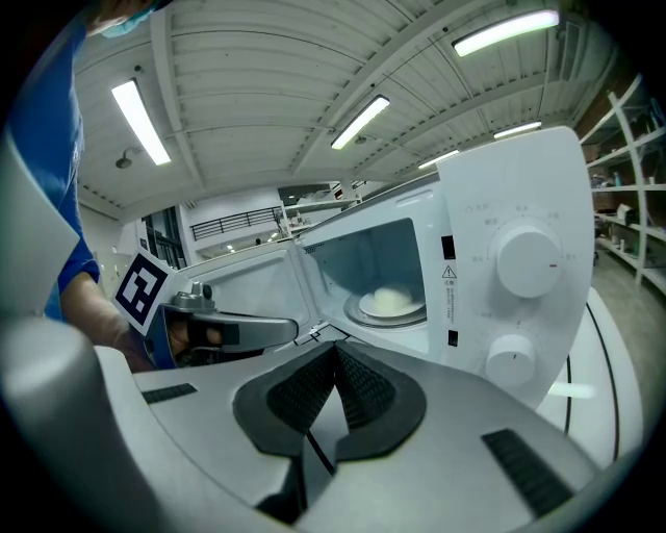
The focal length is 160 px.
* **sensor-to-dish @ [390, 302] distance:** 0.30 meters
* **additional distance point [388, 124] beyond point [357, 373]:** 2.10 meters
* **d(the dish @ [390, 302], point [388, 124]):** 3.30 meters
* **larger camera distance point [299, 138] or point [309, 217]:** Point [309, 217]
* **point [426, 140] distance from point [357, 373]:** 4.36 meters
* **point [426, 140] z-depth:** 2.69 meters
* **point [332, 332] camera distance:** 0.37 meters
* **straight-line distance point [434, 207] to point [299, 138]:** 3.13 meters
